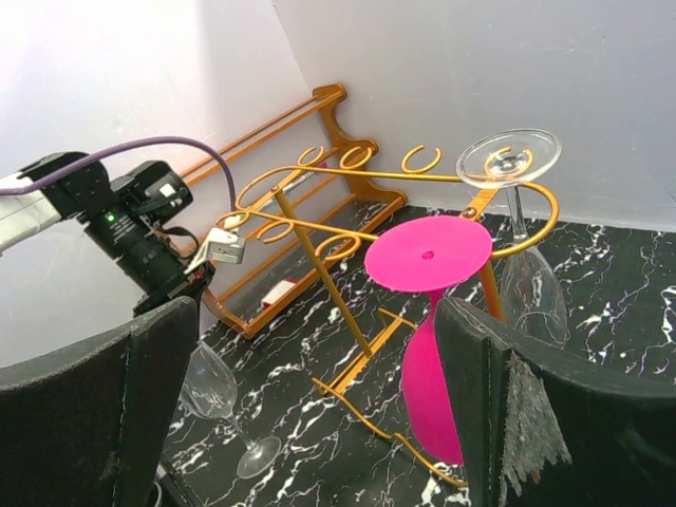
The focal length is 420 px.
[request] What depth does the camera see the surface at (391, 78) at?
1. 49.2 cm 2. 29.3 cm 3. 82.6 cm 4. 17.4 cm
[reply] 3
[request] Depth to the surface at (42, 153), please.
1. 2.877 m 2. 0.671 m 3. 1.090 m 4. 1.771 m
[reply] 2
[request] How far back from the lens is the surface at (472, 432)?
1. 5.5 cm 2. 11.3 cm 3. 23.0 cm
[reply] 2
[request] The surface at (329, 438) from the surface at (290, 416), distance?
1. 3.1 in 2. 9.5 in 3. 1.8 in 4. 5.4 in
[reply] 1
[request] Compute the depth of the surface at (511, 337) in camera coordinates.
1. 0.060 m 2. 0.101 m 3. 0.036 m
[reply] 2
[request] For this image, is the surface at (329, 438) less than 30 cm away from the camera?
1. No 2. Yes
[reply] 1
